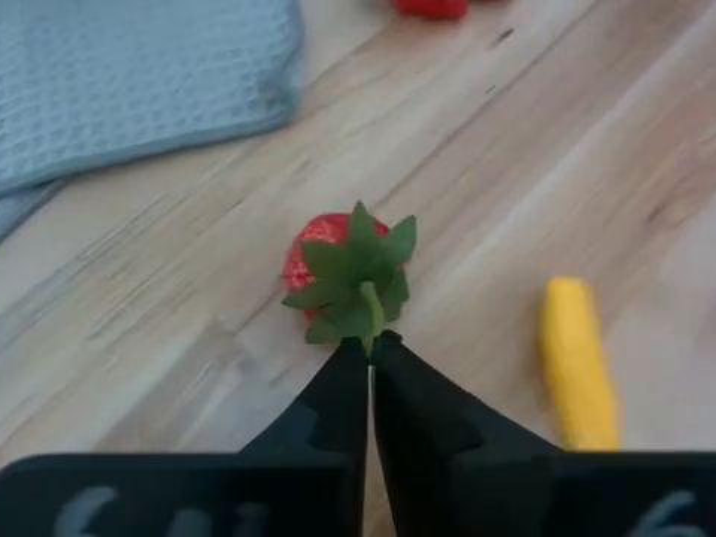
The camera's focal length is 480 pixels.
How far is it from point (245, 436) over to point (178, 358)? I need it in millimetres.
29 millimetres
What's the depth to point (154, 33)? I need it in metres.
0.184 metres
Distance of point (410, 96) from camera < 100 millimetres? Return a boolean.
false
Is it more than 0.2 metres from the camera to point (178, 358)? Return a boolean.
false
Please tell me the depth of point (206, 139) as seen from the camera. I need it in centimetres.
16.2 centimetres
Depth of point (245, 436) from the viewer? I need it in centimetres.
12.5 centimetres
